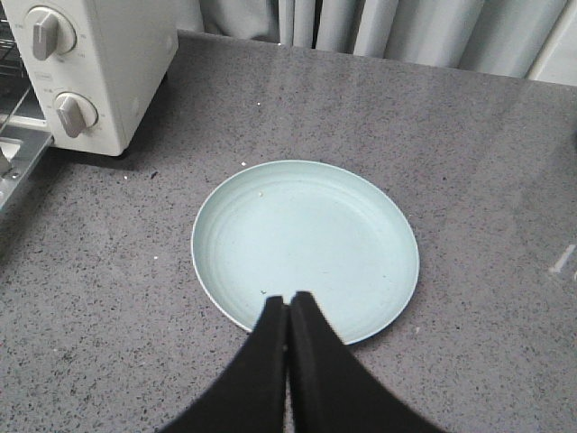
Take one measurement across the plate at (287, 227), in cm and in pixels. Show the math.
True span ≈ 20.0 cm
Opposite edges: (192, 234), (418, 264)
Apparent span = √((418 - 192)² + (264 - 234)²) = 228 px
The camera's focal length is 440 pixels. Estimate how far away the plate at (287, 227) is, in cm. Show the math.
Depth = focal length × true span / apparent span = 440 × 20.0 / 228 = 38.6 cm
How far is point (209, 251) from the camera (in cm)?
39.5
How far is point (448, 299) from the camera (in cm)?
39.9
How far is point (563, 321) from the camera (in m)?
0.40
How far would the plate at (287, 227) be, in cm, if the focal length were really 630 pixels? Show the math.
Depth = focal length × true span / apparent span = 630 × 20.0 / 228 = 55.3 cm
